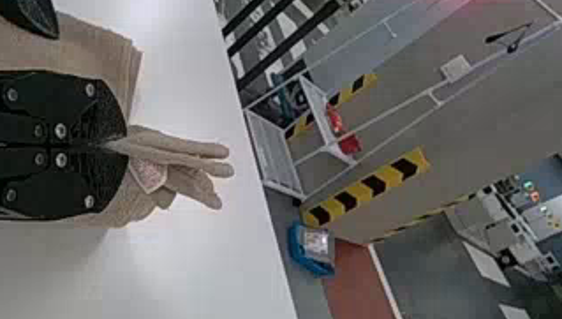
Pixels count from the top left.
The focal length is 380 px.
Query: Distance of point (414, 284) from camera < 8 metres? Answer yes or no.
Result: Yes.
Query: Measure point (416, 101) to point (399, 143), straight line. Reply in plain English.
Result: Roughly 0.26 metres in a straight line.
Query: So how far is point (346, 210) from point (513, 76)? Reply in plain English.
Result: ~1.08 metres
Query: What's the distance to point (416, 101) from the camera position? Reply in plain English.
Result: It's 2.15 metres away.
Query: Roughly how far is point (458, 182) from point (414, 284) in the actual scene? Reply in plain English.
Result: Straight line: 1.44 metres.
Query: From this vantage point, how far off is point (513, 76)? Reply in plain English.
Result: Depth: 1.86 metres.
Query: Compute the depth of point (458, 182) in camera coordinates. Reply in plain English.
Result: 2.37 metres from the camera.
